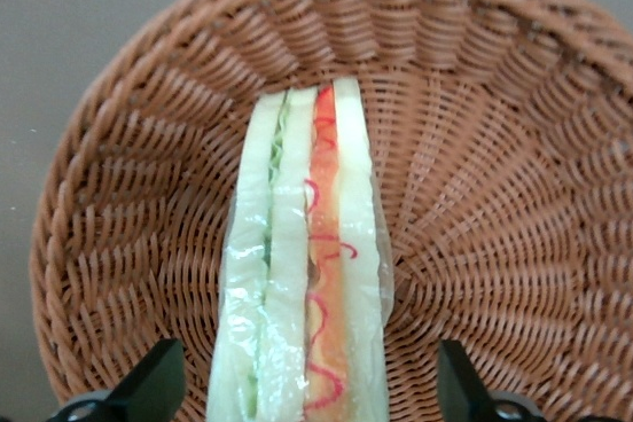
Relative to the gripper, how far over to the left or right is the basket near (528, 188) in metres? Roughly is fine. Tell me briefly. Looks like 0.10m right.
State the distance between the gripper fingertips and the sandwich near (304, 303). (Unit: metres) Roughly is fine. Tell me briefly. The sandwich near (304, 303) is 0.04m away.
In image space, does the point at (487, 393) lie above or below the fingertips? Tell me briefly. The point at (487, 393) appears below the fingertips in the image.
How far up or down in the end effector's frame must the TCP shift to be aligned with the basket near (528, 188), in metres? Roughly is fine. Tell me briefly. Go 0.05m up.
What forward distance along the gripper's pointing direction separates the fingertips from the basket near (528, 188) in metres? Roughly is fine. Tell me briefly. 0.06m.
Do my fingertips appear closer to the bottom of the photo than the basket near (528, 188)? Yes.
